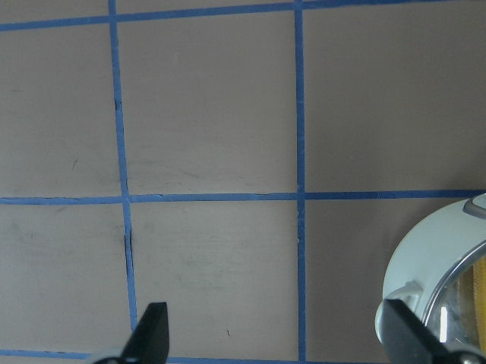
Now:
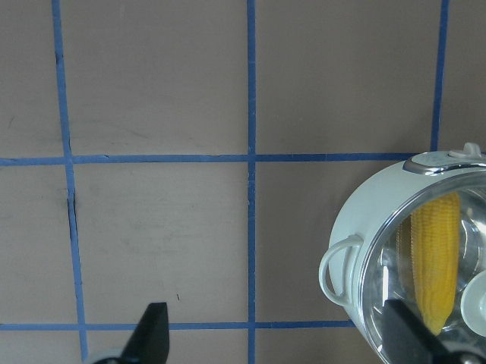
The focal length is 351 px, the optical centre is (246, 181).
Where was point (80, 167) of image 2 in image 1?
[136, 206]
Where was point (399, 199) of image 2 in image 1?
[462, 247]
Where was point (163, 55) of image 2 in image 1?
[214, 99]
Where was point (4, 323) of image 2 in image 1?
[66, 352]
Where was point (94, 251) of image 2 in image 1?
[148, 286]
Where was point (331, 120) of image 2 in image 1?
[383, 158]
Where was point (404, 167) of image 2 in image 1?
[464, 210]
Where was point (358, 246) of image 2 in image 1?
[417, 295]
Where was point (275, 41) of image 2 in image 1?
[324, 81]
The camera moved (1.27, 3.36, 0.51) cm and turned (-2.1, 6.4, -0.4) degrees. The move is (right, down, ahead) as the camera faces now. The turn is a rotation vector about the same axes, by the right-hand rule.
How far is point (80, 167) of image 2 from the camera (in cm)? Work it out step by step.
Same point in image 1: (136, 206)
Lens distortion: small
Corrected for the turn = (136, 206) rotated by (2.1, -6.4, 0.4) degrees = (91, 193)
Parallax in y = 193 - 167 = 26 px
Pixels from centre = 193 - 181 = 12 px
Depth = (focal length * move down - pixels from centre * move ahead) / parallax = (351 * 3.36 - 12 * 0.51) / 26 = (1179.36 - 6.12) / 26 = 1173.24 / 26 = 45.1 cm
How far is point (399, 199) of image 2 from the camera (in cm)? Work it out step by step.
Same point in image 1: (462, 247)
Lens distortion: small
Corrected for the turn = (462, 247) rotated by (2.1, -6.4, 0.4) degrees = (410, 232)
Parallax in y = 232 - 199 = 33 px
Pixels from centre = 232 - 181 = 51 px
Depth = (focal length * move down - pixels from centre * move ahead) / parallax = (351 * 3.36 - 51 * 0.51) / 33 = (1179.36 - 26.01) / 33 = 1153.35 / 33 = 34.9 cm
